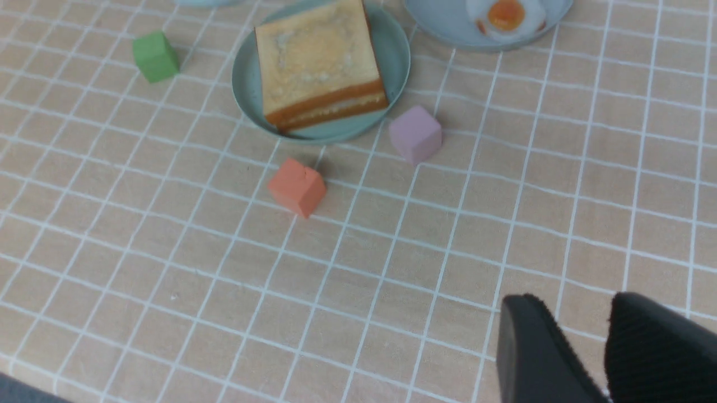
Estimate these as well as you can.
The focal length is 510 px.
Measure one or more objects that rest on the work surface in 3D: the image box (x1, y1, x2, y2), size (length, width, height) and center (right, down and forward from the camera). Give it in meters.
1. orange cube: [268, 158, 327, 218]; [0.039, 0.038, 0.034]; [-0.055, -0.009, 0.468] m
2. purple cube: [389, 105, 443, 166]; [0.038, 0.036, 0.034]; [0.053, -0.059, 0.475] m

